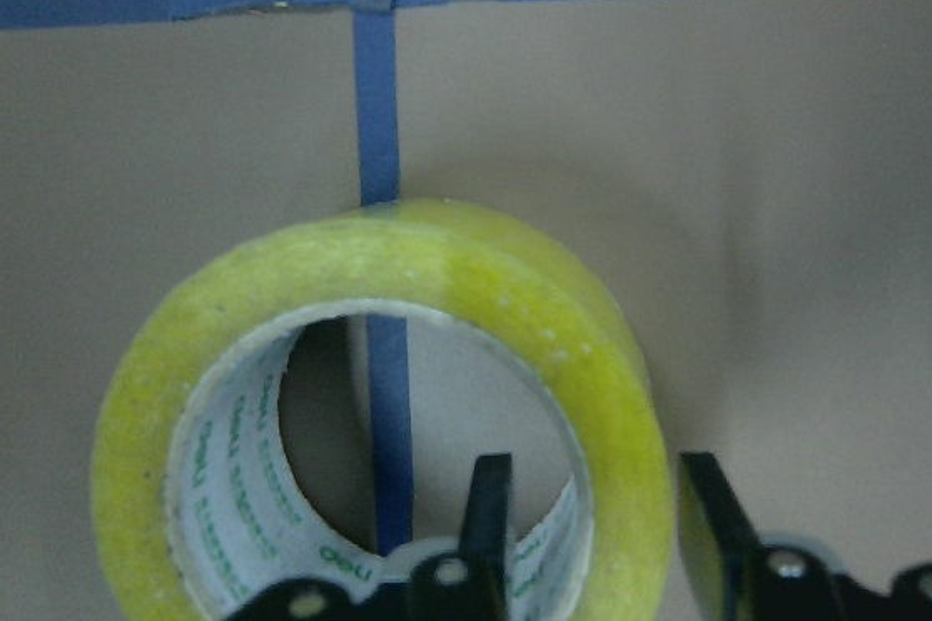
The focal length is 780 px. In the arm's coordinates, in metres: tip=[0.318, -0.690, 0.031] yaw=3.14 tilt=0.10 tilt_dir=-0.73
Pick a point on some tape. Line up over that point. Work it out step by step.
Tape: pixel (202, 513)
Spot straight below the gripper: (595, 502)
Error right in the image ≈ -0.078 m
Error up in the image ≈ 0.003 m
Image right, in the arm's axes = (cos(yaw), sin(yaw)) = (cos(3.14), sin(3.14)) = (-1.000, 0.002)
Image up, in the arm's axes = (-sin(yaw), cos(yaw)) = (-0.002, -1.000)
Move = error right * image right + error up * image up = -0.078 * (-1.000, 0.002) + 0.003 * (-0.002, -1.000) = (0.078, -0.003) m
New position = tip + move = (0.318, -0.690) + (0.078, -0.003) = (0.396, -0.693) m
Distance to move = sqrt(0.078^2 + (-0.003)^2) = 0.078 m
Lined up already (within 0.02 m)? 0.078 >= 0.02, so no
